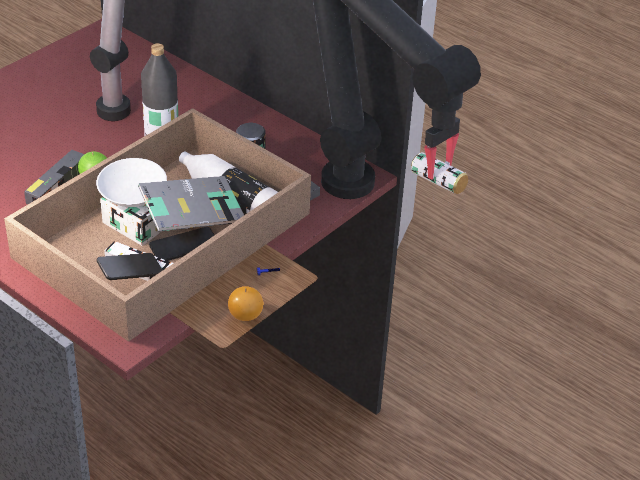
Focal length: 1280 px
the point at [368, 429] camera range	381cm
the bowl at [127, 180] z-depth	307cm
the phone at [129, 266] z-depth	285cm
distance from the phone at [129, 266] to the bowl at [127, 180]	30cm
